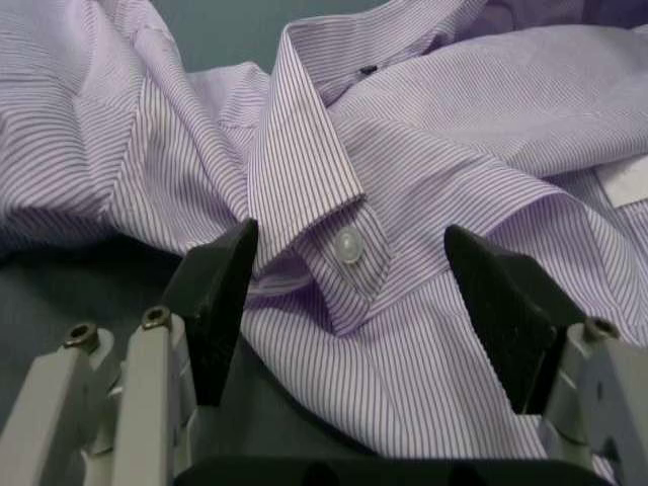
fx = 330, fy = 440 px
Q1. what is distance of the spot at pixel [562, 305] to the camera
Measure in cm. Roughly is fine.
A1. The camera is 9 cm from the spot at pixel [562, 305].

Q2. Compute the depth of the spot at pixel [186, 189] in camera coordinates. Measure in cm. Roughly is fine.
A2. Close to 18 cm.

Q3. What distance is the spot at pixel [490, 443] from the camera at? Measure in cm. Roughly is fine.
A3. 14 cm from the camera.

